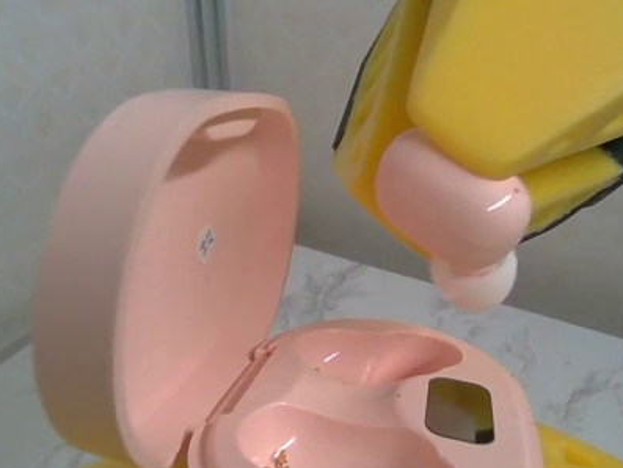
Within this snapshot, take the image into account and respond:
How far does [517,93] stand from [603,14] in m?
0.013

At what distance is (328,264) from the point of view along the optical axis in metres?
0.778

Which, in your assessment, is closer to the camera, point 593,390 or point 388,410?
point 388,410

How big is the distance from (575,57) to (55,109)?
640 mm

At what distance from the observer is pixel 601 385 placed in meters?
0.584

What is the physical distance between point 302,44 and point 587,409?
523 mm

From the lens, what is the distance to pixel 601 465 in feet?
0.231

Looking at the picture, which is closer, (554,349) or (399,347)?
(399,347)

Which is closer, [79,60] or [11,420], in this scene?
[11,420]

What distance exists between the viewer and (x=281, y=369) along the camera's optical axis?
8.4 centimetres

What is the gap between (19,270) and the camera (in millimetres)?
649

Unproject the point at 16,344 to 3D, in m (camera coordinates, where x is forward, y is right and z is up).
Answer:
(0.641, -0.298, -0.113)

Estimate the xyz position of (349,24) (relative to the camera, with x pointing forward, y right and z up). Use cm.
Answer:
(72.5, 4.5, 24.0)

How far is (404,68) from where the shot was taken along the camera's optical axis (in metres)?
0.105

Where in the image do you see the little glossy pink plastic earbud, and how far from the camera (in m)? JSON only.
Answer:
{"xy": [449, 206], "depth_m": 0.077}

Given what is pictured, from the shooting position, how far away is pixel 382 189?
0.271 ft

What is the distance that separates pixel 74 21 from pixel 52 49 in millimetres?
39

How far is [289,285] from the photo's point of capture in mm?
737
